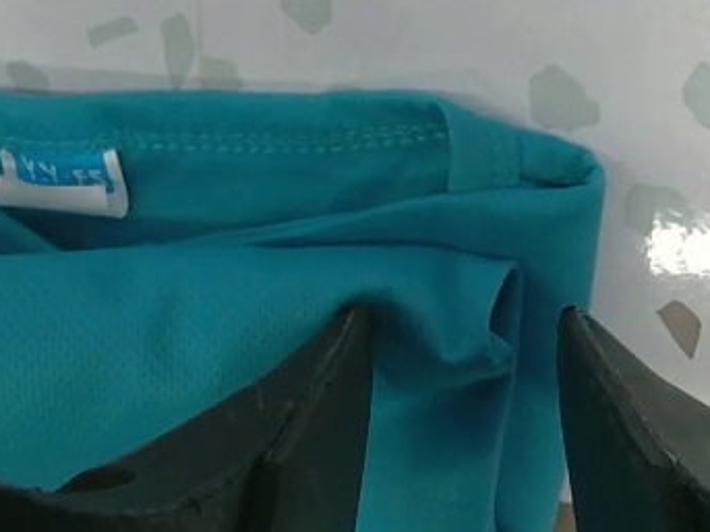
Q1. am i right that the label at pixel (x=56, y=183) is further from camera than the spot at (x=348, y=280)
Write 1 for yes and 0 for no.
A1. 1

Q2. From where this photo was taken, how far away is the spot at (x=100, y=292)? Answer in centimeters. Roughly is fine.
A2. 15 cm

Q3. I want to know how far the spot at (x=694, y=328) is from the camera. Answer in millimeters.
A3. 163 mm

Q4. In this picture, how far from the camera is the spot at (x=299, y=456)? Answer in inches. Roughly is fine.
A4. 4 in

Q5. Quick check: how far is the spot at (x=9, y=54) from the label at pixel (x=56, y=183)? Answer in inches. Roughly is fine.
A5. 1 in

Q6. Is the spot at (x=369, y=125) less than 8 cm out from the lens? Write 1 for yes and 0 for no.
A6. 0

